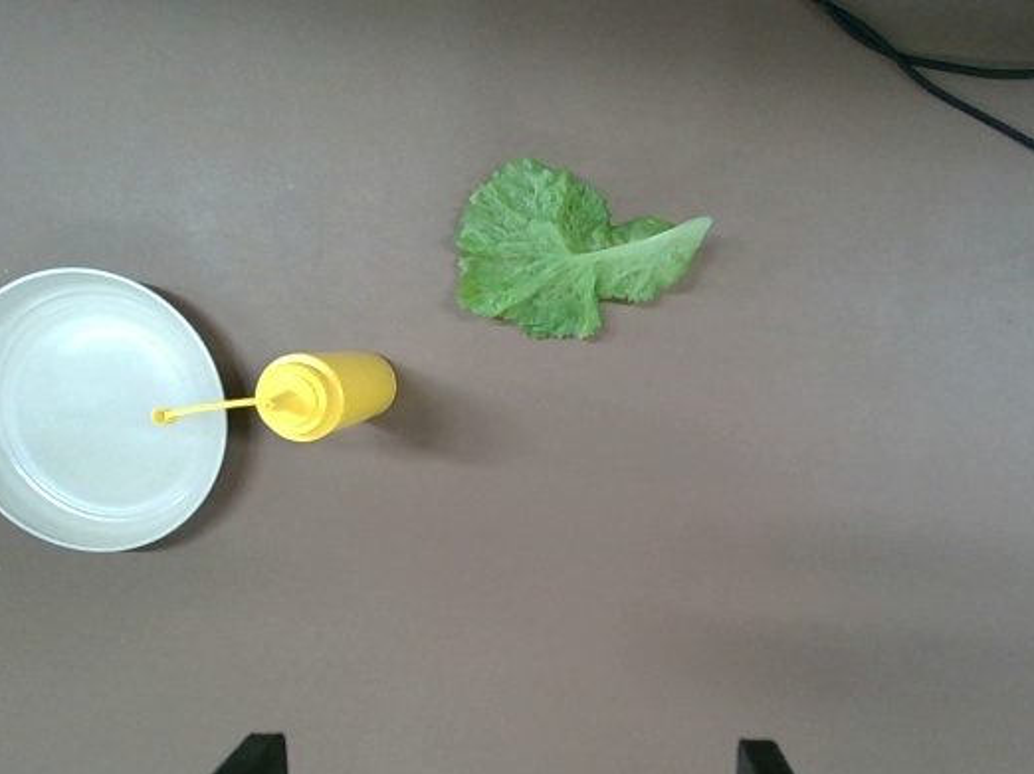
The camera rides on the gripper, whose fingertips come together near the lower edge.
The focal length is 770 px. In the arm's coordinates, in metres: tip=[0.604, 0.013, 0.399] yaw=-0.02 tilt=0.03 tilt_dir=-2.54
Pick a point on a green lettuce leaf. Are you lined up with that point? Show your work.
Green lettuce leaf: at (545, 256)
Spot straight below the gripper: (561, 487)
Gap right in the image ≈ -0.009 m
Gap up in the image ≈ 0.162 m
Image right, in the arm's axes = (cos(yaw), sin(yaw)) = (cos(-0.02), sin(-0.02)) = (1.000, -0.020)
Image up, in the arm's axes = (-sin(yaw), cos(yaw)) = (0.020, 1.000)
Move = gap right × image right + gap up × image up = -0.009 × (1.000, -0.020) + 0.162 × (0.020, 1.000) = (-0.006, 0.162) m
Target = tip + move = (0.604, 0.013) + (-0.006, 0.162) = (0.598, 0.175) m
Length of the move = √((-0.006)² + 0.162²) = 0.162 m
Lined up (within 0.02 m)? 0.162 ≥ 0.02, so no
